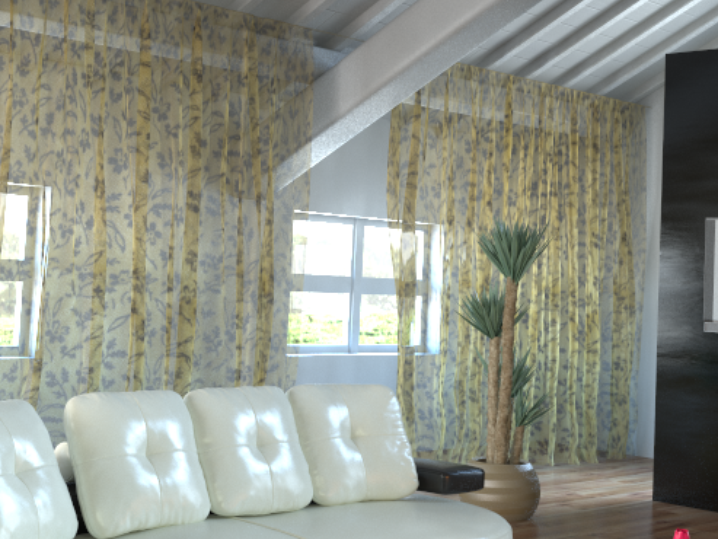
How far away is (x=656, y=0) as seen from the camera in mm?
8340

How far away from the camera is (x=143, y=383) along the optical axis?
10165mm

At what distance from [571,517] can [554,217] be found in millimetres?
14107

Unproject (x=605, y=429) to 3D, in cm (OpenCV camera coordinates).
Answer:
(303, 195, 1628)

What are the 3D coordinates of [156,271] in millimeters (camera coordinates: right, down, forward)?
(-1796, 18, 11422)

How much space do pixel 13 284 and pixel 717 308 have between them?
574 cm

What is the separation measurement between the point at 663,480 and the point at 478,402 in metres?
11.4

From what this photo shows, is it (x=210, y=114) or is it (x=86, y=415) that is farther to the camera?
(x=210, y=114)

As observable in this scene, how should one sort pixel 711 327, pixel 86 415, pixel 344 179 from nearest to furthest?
pixel 86 415 → pixel 711 327 → pixel 344 179

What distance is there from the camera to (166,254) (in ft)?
37.5

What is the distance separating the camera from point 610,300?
1611 centimetres

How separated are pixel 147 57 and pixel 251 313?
5439 mm

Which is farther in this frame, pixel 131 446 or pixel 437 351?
pixel 437 351

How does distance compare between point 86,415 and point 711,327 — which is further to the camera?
point 711,327

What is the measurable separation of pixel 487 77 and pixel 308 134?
10.5ft

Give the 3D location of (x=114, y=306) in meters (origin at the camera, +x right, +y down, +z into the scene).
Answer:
(-2.12, 0.32, 11.15)

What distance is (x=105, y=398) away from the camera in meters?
4.03

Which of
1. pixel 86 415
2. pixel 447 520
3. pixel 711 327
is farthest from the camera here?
pixel 711 327

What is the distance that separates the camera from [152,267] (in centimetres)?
1141

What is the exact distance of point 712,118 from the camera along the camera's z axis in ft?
24.4

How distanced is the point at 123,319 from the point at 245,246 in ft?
4.47

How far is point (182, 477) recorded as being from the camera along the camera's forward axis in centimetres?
409

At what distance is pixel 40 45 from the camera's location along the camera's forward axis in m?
10.8
